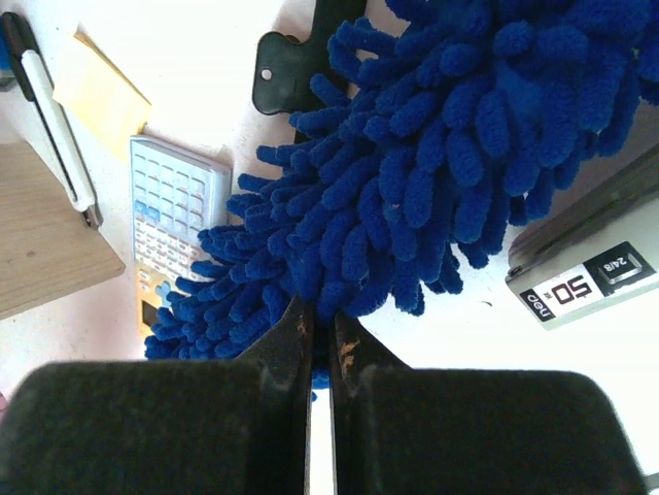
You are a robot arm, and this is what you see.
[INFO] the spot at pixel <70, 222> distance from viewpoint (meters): 0.33
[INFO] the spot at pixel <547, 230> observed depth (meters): 0.16
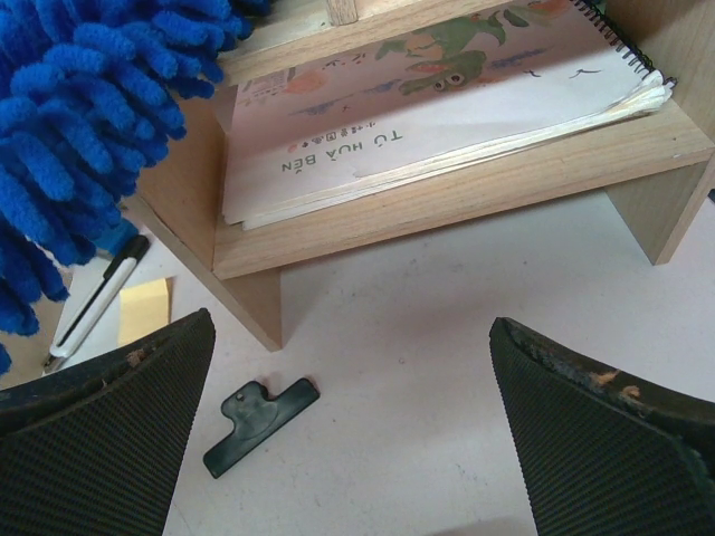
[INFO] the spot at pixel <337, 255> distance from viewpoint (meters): 0.43
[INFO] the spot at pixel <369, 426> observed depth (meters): 0.33
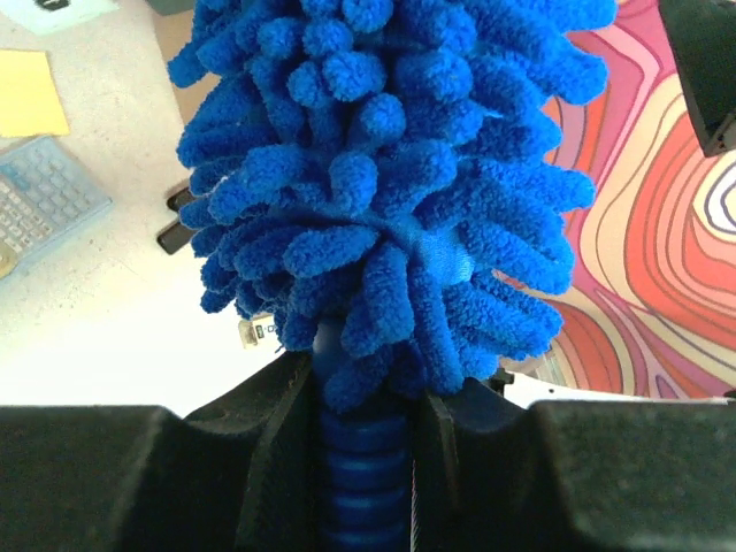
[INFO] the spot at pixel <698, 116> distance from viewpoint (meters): 0.23
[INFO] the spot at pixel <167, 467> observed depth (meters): 0.04
